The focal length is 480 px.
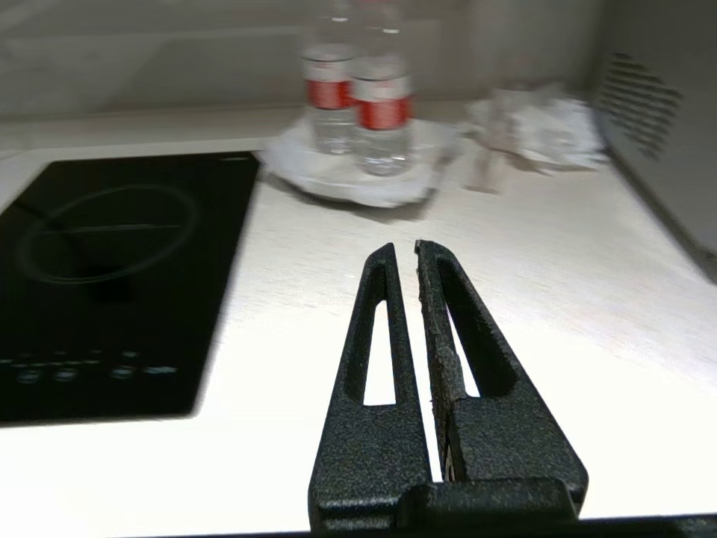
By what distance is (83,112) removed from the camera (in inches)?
28.36

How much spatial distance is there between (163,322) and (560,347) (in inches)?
13.83

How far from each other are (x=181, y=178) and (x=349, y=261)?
0.284 metres

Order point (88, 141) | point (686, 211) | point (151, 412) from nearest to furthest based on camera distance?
point (151, 412) → point (686, 211) → point (88, 141)

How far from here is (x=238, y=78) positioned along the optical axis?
27.30 inches

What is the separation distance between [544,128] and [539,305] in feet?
0.941

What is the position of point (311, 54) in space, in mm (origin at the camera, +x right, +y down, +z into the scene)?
(-53, -244, 555)

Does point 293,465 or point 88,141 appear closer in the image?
point 293,465

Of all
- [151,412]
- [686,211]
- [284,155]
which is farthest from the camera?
[284,155]

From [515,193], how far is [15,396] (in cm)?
54.0

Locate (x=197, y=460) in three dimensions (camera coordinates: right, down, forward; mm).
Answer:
(-114, 136, 346)

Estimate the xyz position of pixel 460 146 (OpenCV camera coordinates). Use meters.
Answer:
(0.143, -0.171, 0.672)

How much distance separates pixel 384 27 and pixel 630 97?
1.036ft

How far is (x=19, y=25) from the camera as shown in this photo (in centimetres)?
64.4

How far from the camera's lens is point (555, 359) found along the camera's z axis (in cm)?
39.5

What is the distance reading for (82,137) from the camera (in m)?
0.731

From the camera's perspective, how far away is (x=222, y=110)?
72.1cm

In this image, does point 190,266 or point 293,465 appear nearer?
point 293,465

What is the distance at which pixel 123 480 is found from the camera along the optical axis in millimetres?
338

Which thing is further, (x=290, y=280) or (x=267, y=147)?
(x=267, y=147)

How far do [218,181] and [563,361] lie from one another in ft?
1.517

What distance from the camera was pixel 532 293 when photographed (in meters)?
0.455

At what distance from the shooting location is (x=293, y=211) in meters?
0.580
